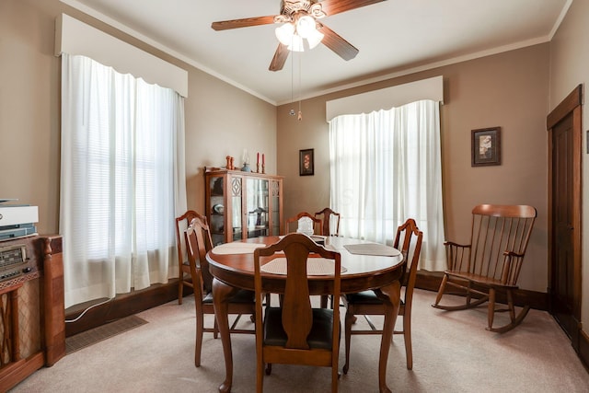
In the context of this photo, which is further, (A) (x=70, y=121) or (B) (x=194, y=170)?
(B) (x=194, y=170)

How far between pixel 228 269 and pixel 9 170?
1.84 metres

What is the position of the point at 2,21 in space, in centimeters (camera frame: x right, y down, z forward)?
(-209, -125, 194)

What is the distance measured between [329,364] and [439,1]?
2.83m

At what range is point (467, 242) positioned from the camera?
322 centimetres

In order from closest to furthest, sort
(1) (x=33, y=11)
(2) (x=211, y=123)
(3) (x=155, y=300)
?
(1) (x=33, y=11), (3) (x=155, y=300), (2) (x=211, y=123)

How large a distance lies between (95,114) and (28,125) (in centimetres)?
46

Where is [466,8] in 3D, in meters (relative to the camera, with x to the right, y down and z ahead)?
(1.49, -1.63, 2.37)

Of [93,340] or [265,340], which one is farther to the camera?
[93,340]

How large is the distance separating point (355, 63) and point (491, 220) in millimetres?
2433

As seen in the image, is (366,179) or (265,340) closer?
(265,340)

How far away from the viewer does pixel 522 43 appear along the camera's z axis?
2.89 m

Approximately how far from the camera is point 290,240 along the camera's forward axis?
1.26 metres

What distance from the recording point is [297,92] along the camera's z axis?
4.30 metres

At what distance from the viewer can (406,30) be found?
8.84 ft

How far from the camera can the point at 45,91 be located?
7.05 ft

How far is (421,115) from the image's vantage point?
3375 mm

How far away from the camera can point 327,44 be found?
82.0 inches

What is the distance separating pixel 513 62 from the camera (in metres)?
2.95

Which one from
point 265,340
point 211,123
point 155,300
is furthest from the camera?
point 211,123

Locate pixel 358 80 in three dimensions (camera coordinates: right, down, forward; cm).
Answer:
(91, -165, 388)

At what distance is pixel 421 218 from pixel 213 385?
283 centimetres

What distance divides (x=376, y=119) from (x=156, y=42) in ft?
9.10
